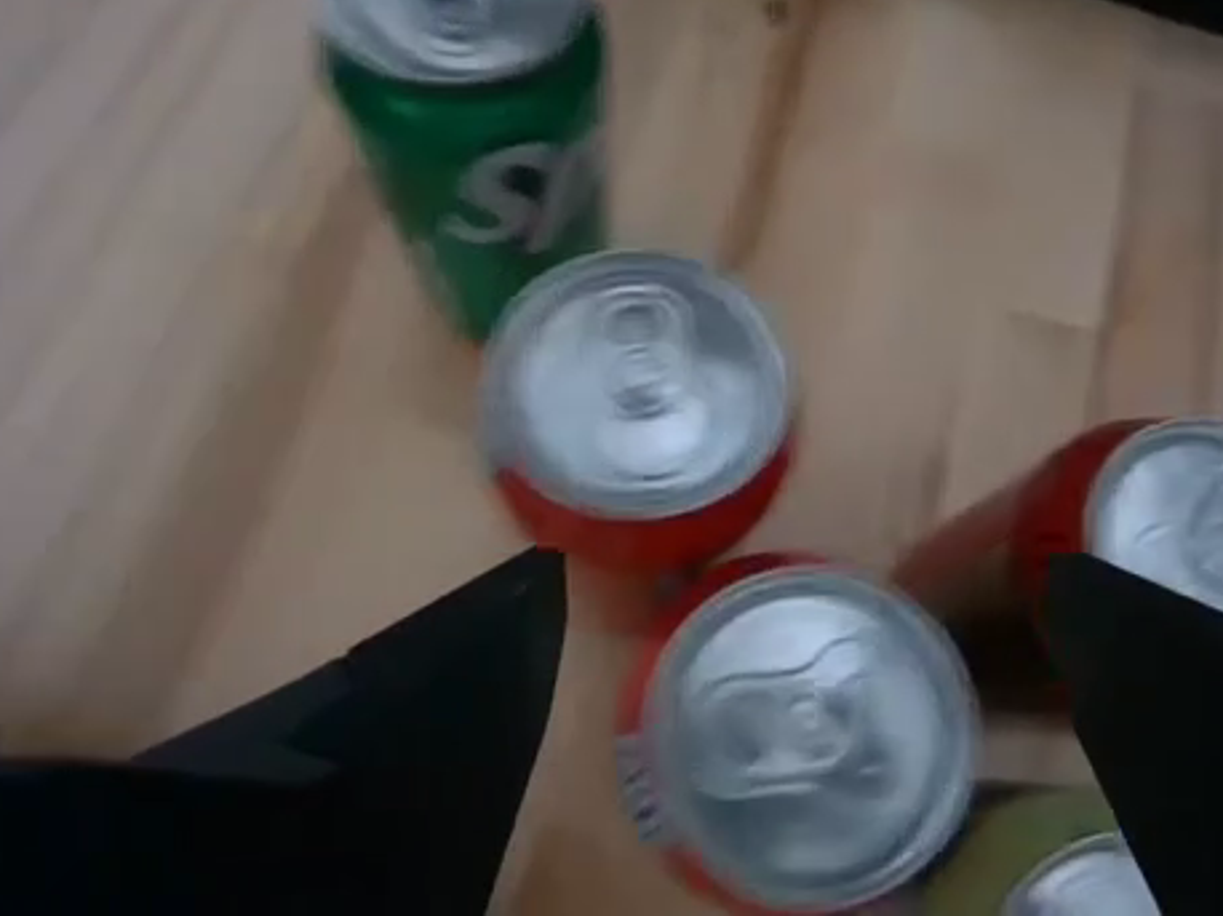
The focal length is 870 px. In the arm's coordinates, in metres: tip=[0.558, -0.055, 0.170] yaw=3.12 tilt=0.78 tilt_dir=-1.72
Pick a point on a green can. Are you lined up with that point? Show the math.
Green can: at (476, 116)
Going straight down, the gripper lands at: (768, 653)
Error right in the image ≈ -0.061 m
Error up in the image ≈ 0.113 m
Image right, in the arm's axes = (cos(yaw), sin(yaw)) = (cos(3.12), sin(3.12)) = (-1.000, 0.022)
Image up, in the arm's axes = (-sin(yaw), cos(yaw)) = (-0.022, -1.000)
Move = error right × image right + error up × image up = -0.061 × (-1.000, 0.022) + 0.113 × (-0.022, -1.000) = (0.059, -0.114) m
New position = tip + move = (0.558, -0.055) + (0.059, -0.114) = (0.617, -0.169) m
Distance to move = √(0.059² + (-0.114)²) = 0.128 m
Lined up (within 0.02 m)? 0.128 ≥ 0.02, so no
